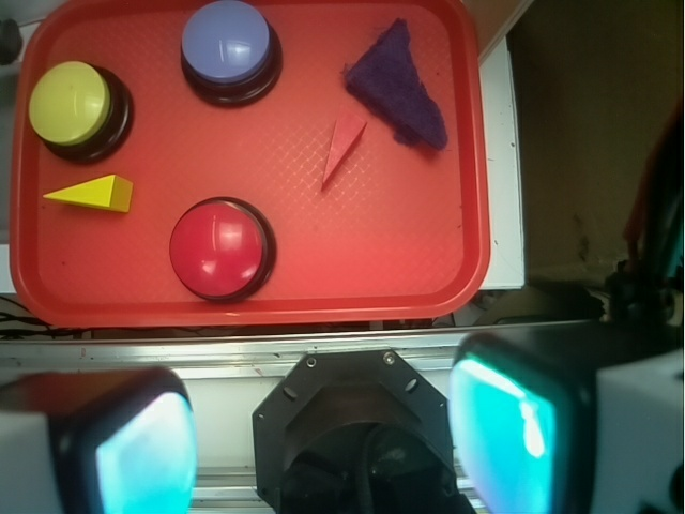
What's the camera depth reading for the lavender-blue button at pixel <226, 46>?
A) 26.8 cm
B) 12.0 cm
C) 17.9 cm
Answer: A
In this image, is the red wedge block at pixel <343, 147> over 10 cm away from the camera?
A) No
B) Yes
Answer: B
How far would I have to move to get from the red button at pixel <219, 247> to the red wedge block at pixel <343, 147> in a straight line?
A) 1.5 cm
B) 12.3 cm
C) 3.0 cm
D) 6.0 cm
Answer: B
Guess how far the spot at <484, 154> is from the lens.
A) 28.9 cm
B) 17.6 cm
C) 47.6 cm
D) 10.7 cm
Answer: A
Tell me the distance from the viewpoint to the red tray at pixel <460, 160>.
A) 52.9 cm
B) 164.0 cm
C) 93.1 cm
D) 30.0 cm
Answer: D
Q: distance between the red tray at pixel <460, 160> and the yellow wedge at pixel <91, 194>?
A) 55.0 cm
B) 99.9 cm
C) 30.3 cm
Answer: C
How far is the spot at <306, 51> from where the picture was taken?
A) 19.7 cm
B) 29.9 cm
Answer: B
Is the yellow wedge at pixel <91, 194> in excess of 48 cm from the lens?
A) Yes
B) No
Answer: B
